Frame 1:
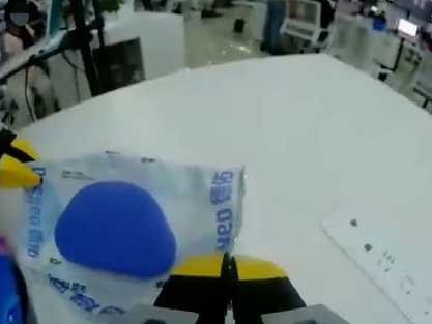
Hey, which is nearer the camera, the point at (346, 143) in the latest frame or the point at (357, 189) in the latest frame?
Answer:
the point at (357, 189) in the latest frame
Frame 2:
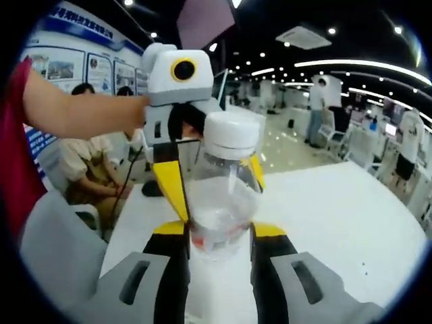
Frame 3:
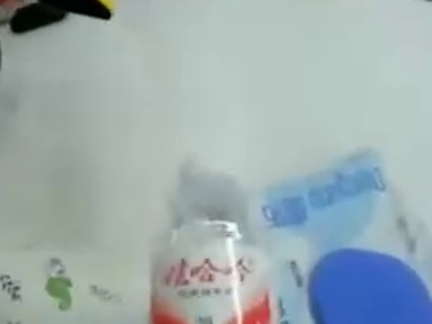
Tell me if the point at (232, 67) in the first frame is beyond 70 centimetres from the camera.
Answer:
no
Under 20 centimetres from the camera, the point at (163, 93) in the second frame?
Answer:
yes
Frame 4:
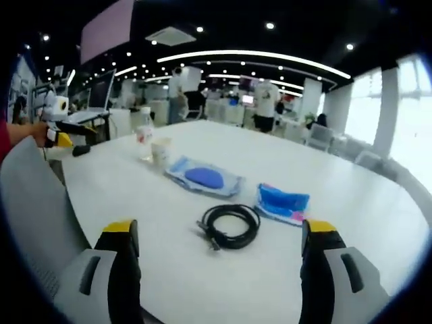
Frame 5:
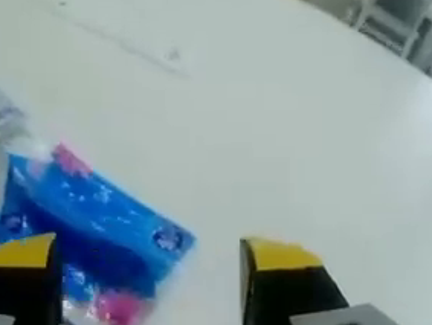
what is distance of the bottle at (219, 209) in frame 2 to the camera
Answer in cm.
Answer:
9.0 centimetres
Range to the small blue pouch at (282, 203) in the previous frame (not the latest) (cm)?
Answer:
30.1 centimetres
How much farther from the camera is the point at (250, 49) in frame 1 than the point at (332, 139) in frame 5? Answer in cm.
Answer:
283.9 centimetres
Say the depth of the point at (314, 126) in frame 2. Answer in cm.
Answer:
270.7 centimetres
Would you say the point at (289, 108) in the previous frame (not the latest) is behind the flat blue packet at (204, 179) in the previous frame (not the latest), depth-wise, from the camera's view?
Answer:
yes
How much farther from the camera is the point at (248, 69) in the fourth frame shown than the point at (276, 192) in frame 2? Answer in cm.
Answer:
460.1 centimetres
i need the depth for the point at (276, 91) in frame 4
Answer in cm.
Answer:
238.3 centimetres
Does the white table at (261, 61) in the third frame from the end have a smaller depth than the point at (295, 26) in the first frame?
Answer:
yes
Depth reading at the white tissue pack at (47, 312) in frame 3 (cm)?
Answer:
10.3 centimetres
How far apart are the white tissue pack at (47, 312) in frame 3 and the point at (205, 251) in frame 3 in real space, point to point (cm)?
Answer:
6.6 centimetres
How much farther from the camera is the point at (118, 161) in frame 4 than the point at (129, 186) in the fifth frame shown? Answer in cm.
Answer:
15.8 centimetres
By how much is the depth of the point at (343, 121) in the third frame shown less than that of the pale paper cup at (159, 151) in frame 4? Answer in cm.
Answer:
12.3 centimetres
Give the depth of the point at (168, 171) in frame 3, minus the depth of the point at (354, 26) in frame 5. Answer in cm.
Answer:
-196.4 centimetres
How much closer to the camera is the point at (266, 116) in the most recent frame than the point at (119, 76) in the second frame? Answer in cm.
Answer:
142.1 centimetres
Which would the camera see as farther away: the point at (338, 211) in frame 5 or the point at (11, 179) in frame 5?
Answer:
the point at (338, 211) in frame 5
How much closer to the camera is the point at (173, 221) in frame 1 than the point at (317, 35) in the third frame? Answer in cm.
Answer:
23.3 centimetres
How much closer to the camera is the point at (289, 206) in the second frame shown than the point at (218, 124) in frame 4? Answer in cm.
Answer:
82.7 centimetres
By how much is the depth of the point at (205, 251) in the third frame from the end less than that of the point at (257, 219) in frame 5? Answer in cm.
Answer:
15.6 centimetres
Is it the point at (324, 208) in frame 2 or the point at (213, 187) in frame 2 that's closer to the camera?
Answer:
the point at (213, 187) in frame 2
